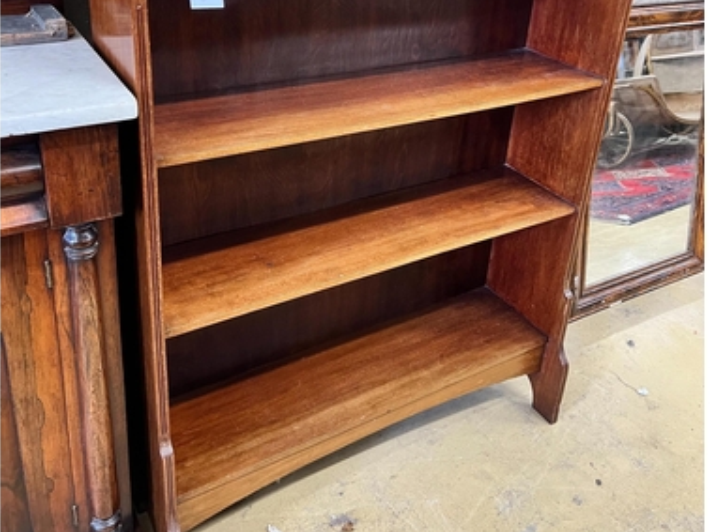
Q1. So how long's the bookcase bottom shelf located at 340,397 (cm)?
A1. Approximately 75 cm.

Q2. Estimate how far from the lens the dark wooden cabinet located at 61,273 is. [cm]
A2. Approximately 160 cm.

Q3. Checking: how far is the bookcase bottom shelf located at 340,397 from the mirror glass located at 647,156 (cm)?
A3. Approximately 122 cm.

